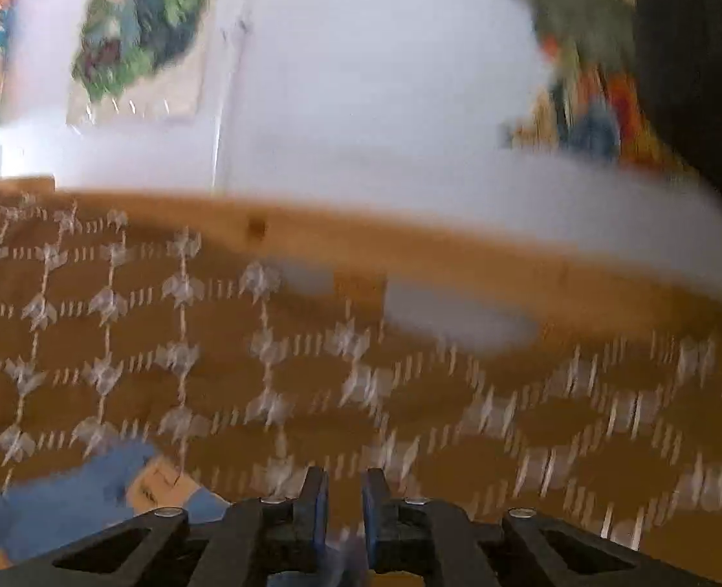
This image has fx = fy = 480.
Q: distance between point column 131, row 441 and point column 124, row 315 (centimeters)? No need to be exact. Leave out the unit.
14
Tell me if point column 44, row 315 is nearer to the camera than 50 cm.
yes
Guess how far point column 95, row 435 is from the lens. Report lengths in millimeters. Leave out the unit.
322
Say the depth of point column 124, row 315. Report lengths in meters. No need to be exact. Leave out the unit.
0.41
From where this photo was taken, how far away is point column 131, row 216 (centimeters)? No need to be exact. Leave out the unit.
51
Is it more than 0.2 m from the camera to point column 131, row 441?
yes
